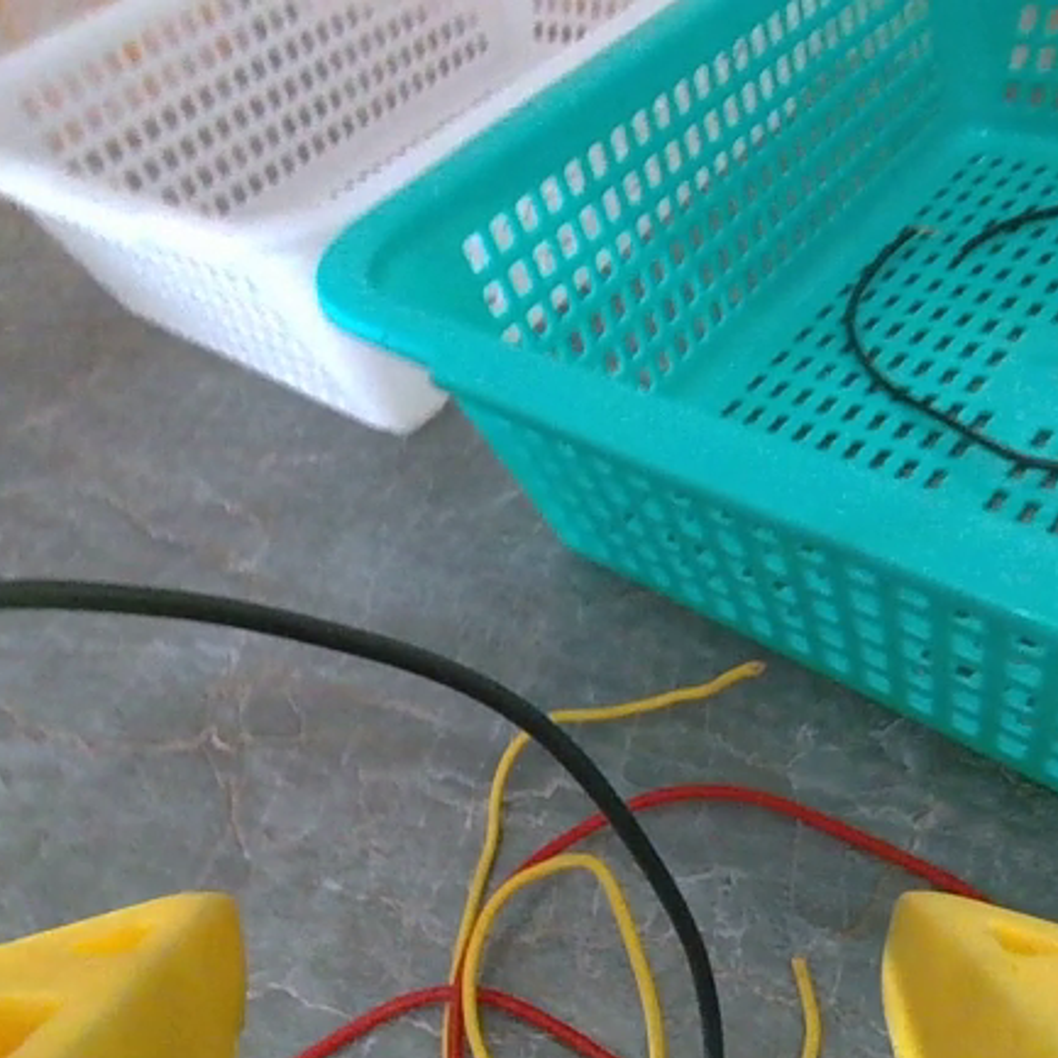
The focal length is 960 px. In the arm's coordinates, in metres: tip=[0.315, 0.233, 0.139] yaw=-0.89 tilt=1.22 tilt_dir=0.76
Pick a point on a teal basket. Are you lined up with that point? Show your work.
Teal basket: pixel (626, 269)
Where the gripper would land, going straight down: below the image
Gap right in the image ≈ 0.007 m
Gap up in the image ≈ 0.231 m
Image right, in the arm's axes = (cos(yaw), sin(yaw)) = (cos(-0.89), sin(-0.89)) = (0.629, -0.777)
Image up, in the arm's axes = (-sin(yaw), cos(yaw)) = (0.777, 0.629)
Move = gap right × image right + gap up × image up = 0.007 × (0.629, -0.777) + 0.231 × (0.777, 0.629) = (0.184, 0.140) m
New position = tip + move = (0.315, 0.233) + (0.184, 0.140) = (0.499, 0.373) m
Distance to move = √(0.184² + 0.140²) = 0.231 m
Lined up (within 0.02 m)? 0.231 ≥ 0.02, so no
